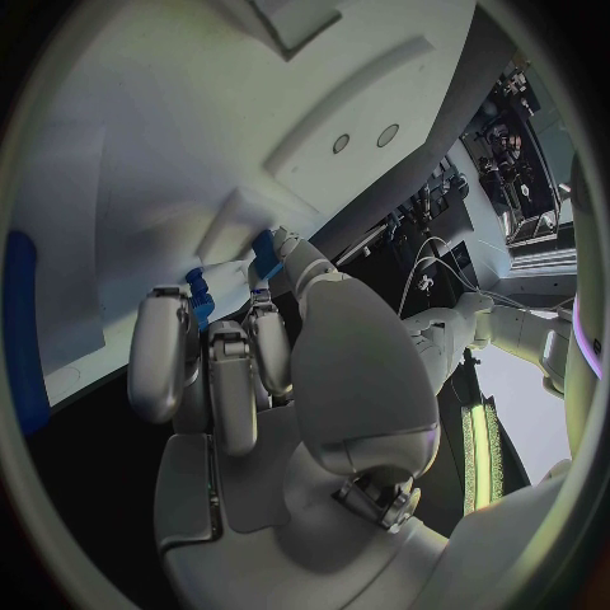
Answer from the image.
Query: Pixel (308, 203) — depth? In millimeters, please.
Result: 139mm.
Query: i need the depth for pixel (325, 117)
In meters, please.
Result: 0.065m.
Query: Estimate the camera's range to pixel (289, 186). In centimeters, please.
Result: 9.7cm.
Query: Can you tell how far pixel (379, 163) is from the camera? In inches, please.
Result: 5.4in.
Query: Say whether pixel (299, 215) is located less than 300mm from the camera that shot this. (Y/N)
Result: Y.
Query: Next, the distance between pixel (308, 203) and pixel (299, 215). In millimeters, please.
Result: 13mm.
